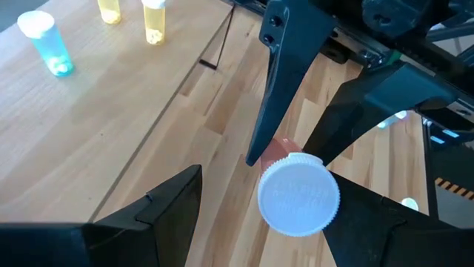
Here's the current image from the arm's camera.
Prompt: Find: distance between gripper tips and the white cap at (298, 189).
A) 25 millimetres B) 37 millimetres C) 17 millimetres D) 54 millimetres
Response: B

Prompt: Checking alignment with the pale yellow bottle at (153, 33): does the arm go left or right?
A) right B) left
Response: B

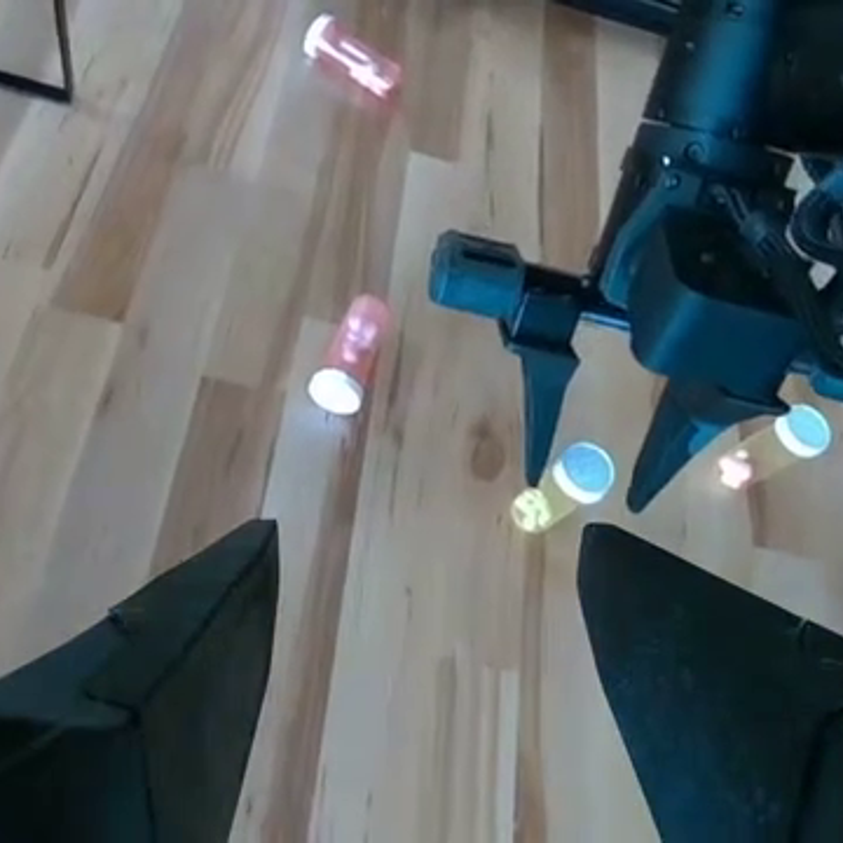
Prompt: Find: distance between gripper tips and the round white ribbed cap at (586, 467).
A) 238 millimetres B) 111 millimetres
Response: A

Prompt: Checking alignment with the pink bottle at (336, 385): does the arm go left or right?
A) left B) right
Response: A

